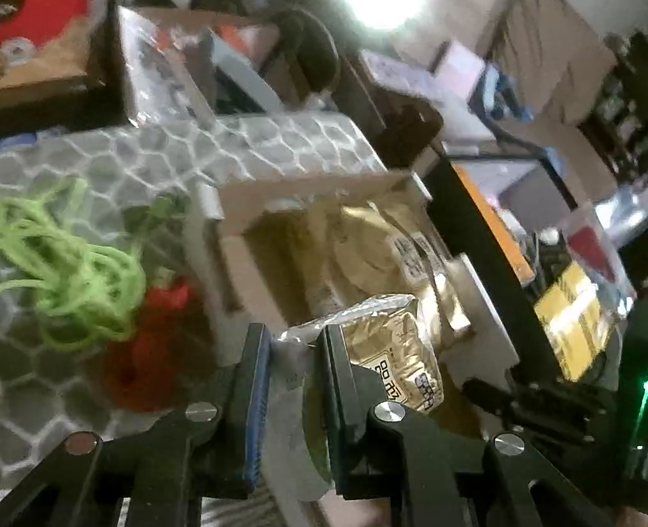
Between the spot at pixel (116, 454) and the small gold foil packet at (386, 348), the object deeper in the scene is the small gold foil packet at (386, 348).
Between the spot at pixel (295, 266) and the spot at pixel (90, 266), the one that lies farther from the camera is the spot at pixel (295, 266).
Comparing the spot at pixel (284, 194) and the spot at pixel (240, 42), the more distant object is the spot at pixel (240, 42).
